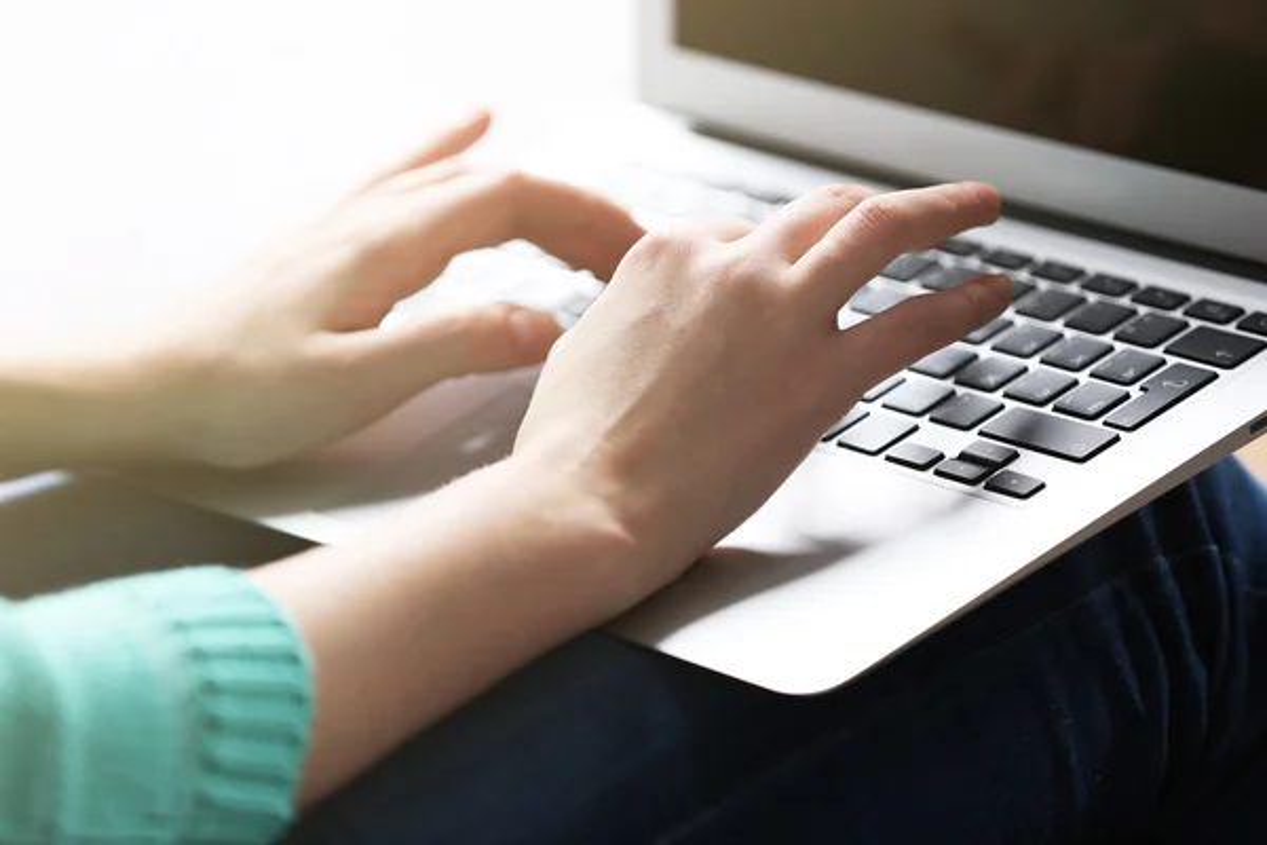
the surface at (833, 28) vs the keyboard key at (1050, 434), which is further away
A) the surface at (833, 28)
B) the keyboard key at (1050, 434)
A) the surface at (833, 28)
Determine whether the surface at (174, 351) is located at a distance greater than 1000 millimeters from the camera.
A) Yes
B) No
B) No
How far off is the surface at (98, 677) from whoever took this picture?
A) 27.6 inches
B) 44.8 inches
A) 27.6 inches
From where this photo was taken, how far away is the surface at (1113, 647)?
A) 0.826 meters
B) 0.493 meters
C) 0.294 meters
A) 0.826 meters
